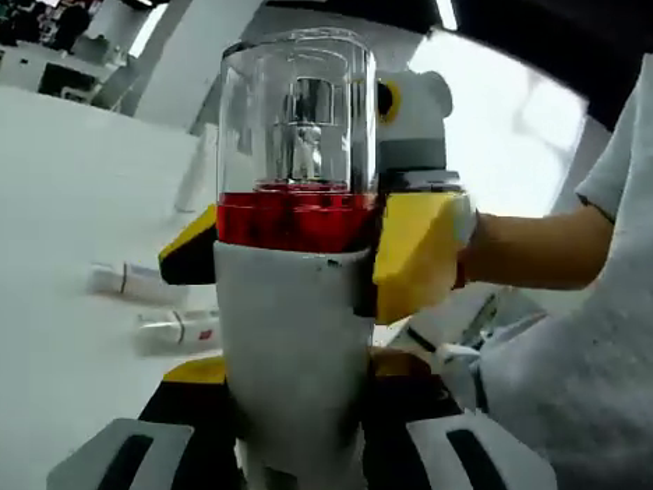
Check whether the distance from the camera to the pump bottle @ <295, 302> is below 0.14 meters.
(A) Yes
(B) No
A
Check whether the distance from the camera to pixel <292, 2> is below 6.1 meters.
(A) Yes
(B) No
A
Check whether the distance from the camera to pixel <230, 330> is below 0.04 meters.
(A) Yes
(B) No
B
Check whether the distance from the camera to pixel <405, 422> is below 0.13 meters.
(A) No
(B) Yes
B
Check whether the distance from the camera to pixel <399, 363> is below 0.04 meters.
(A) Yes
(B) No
B
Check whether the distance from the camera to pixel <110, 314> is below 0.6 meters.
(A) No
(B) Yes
B
